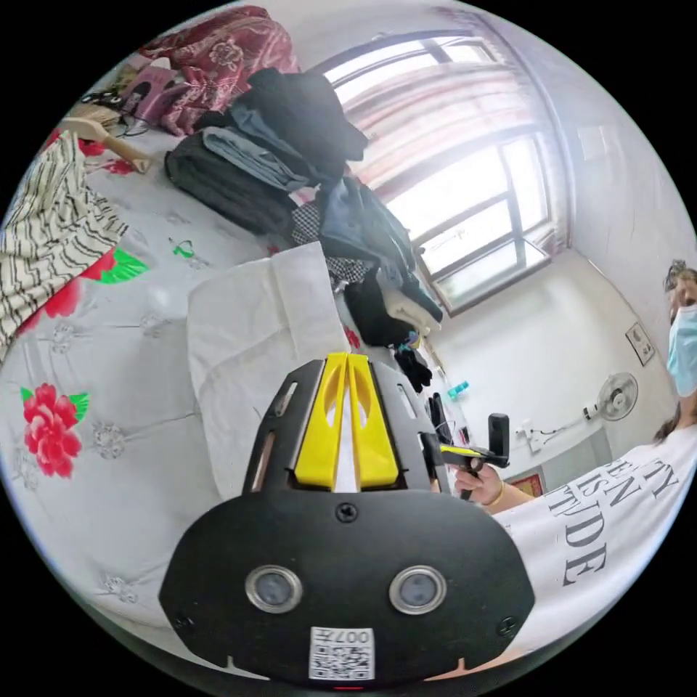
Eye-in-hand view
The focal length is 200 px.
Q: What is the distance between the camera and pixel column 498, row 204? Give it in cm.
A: 144.8 cm.
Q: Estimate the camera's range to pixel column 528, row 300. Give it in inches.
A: 63.9 in.
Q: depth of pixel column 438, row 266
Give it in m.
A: 2.114 m.
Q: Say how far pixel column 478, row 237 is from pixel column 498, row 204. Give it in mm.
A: 449 mm.
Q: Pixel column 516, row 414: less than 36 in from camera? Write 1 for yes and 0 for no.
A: 0
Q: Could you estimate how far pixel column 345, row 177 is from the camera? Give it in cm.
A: 44.5 cm.
